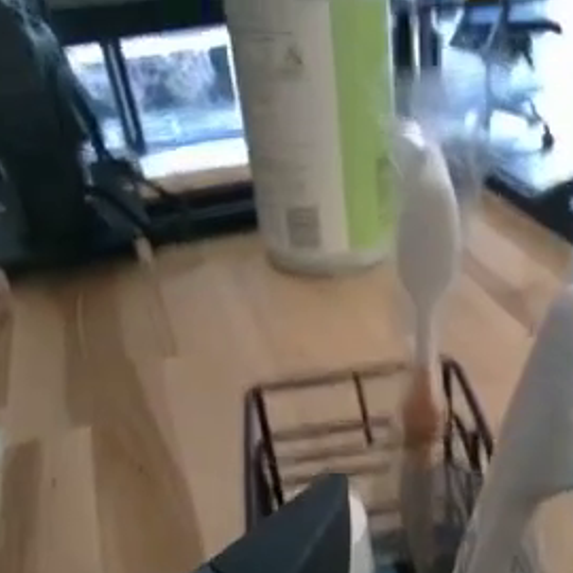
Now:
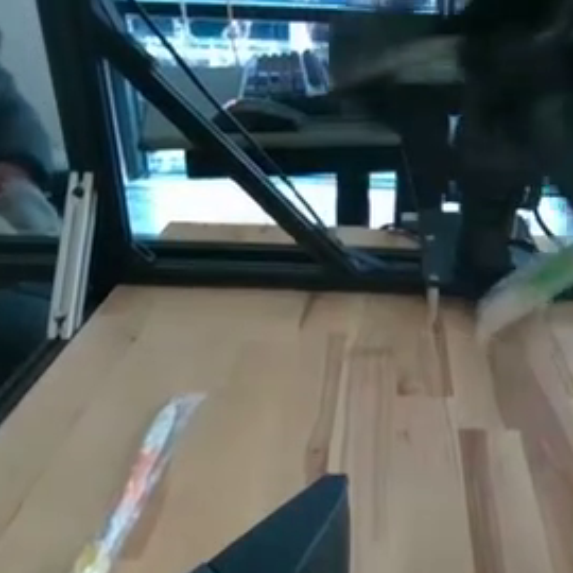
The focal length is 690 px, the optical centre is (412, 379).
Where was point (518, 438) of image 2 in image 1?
[87, 435]
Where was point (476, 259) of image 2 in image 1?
[43, 221]
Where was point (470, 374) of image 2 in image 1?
[36, 368]
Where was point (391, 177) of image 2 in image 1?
out of view
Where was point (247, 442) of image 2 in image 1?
out of view
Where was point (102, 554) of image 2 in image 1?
out of view
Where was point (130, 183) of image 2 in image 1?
out of view
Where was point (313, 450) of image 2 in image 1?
out of view
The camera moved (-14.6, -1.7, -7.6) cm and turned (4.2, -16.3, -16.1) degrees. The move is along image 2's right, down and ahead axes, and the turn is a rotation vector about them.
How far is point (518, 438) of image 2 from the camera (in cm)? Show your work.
Same point in image 1: (87, 435)
Lens distortion: small
Corrected for the turn = (87, 435) rotated by (-4.2, 16.3, 16.1) degrees = (292, 420)
Parallax in x = 292 - 518 = -226 px
Pixels from centre = 292 - 412 = -120 px
Depth = (focal length × move right - pixels from centre × move ahead) / parallax = (690 × (-14.6) - (-120) × (-7.6)) / (-226) = (-10074 - 912) / (-226) = -10986 / (-226) = 48.6 cm
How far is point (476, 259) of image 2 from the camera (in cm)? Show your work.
Same point in image 1: (43, 221)
Lens distortion: small
Corrected for the turn = (43, 221) rotated by (-4.2, 16.3, 16.1) degrees = (313, 225)
Parallax in x = 313 - 476 = -163 px
Pixels from centre = 313 - 412 = -99 px
Depth = (focal length × move right - pixels from centre × move ahead) / parallax = (690 × (-14.6) - (-99) × (-7.6)) / (-163) = (-10074 - 752.4) / (-163) = -10826.4 / (-163) = 66.4 cm
